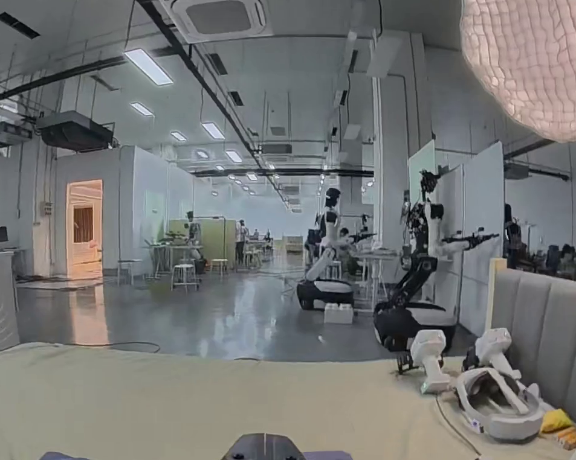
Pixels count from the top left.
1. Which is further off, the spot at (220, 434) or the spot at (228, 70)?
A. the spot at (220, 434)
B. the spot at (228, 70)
B. the spot at (228, 70)
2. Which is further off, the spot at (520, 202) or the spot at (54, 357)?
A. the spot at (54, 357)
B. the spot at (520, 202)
B. the spot at (520, 202)
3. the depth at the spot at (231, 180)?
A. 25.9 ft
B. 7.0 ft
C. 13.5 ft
A. 25.9 ft
